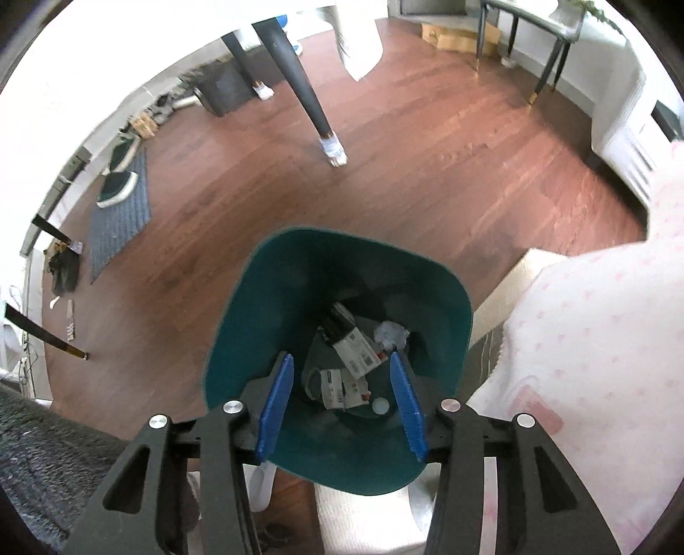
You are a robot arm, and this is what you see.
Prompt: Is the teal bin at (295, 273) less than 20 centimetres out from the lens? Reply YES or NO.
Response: NO.

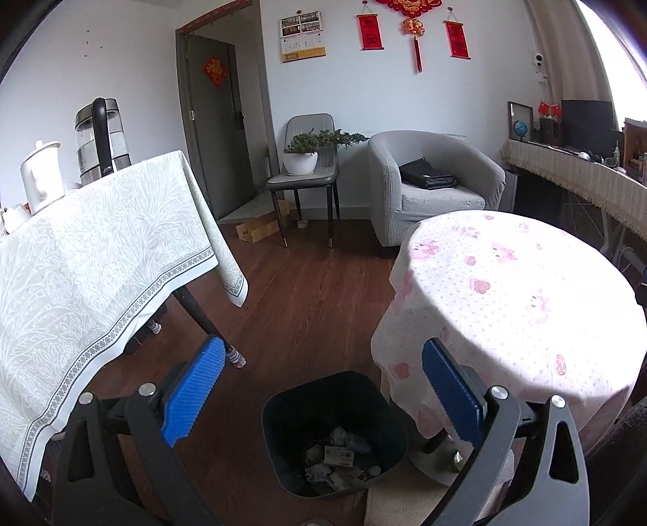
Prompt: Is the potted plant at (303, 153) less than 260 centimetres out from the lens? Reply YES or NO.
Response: YES.

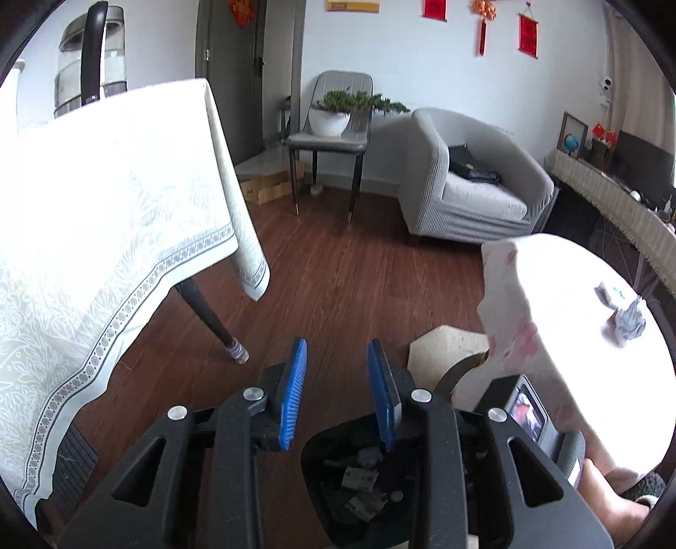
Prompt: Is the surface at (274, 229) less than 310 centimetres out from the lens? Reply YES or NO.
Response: YES.

